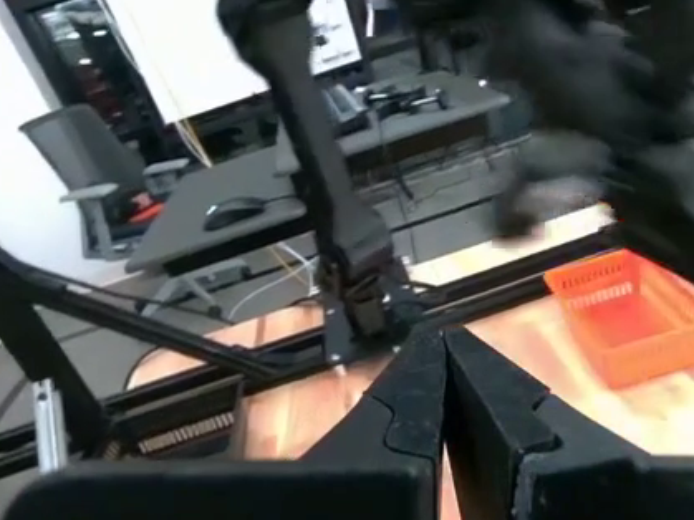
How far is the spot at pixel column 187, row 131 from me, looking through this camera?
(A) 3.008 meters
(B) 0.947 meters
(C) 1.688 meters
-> A
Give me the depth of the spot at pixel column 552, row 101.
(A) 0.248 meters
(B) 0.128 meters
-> A
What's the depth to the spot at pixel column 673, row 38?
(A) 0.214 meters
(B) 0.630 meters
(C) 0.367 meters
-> A
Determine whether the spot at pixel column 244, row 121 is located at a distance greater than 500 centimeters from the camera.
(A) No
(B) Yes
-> A
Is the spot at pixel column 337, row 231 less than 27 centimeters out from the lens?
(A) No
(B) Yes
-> A
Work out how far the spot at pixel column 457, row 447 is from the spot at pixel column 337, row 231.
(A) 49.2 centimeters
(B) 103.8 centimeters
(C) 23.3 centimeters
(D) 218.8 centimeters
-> A
